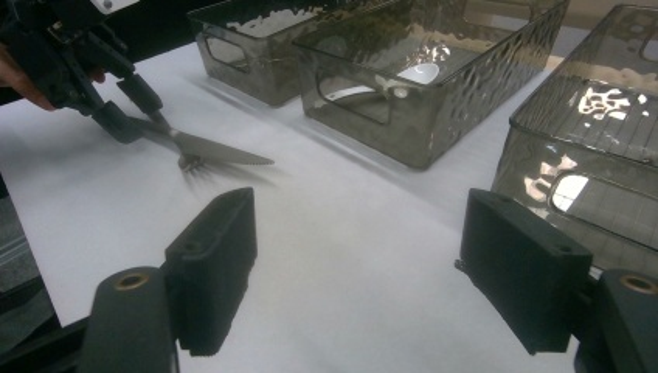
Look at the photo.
**How far does the spot at pixel (529, 115) lie from the point of view of this shot (mm)? Format: JSON**
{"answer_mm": 218}

**Along the viewing direction, how far away is the spot at pixel (193, 86) (mm)? Format: JSON**
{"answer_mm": 429}

**Give an estimate of the distance between the spot at pixel (47, 104) and the spot at pixel (478, 339). Report lengths in mm. Format: JSON**
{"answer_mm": 368}

**Tell me how far into the scene the spot at pixel (598, 55) sits, measured from the camera. Report lengths in mm. Format: JSON**
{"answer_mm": 347}

